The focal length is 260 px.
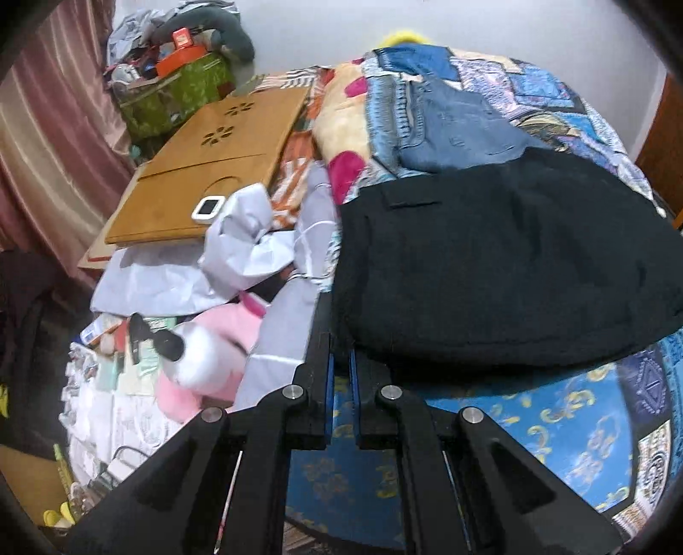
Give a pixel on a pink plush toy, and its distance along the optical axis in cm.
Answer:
(214, 359), 21.9 cm

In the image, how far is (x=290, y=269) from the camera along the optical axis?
1.023 ft

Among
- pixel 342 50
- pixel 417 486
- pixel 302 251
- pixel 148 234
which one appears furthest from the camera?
pixel 342 50

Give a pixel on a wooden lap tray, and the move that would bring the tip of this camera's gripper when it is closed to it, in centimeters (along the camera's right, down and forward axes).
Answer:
[205,167], offset (-24.3, -22.6, 26.1)

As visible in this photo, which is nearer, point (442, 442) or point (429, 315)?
point (442, 442)

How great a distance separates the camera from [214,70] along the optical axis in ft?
3.076

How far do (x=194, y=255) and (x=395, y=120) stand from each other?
1.386 feet

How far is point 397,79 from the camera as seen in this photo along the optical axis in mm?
455

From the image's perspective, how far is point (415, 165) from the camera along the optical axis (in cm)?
32.6

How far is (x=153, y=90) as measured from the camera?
2.586ft

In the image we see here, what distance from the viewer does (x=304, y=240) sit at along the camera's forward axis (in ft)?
0.942

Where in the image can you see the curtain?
[56, 132]

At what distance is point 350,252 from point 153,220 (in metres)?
0.347

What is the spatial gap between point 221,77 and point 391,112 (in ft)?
4.001

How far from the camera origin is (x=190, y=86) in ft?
2.738

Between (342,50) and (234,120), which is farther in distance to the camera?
(342,50)

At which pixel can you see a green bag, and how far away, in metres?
(175, 98), 0.873 metres

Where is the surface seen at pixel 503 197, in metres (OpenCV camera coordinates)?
(0.136, -0.066, 0.186)

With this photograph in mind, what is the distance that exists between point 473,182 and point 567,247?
0.369 ft

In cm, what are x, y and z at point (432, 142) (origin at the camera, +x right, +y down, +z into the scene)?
(13.9, -20.7, 35.6)

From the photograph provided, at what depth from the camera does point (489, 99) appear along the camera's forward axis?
1.527 feet
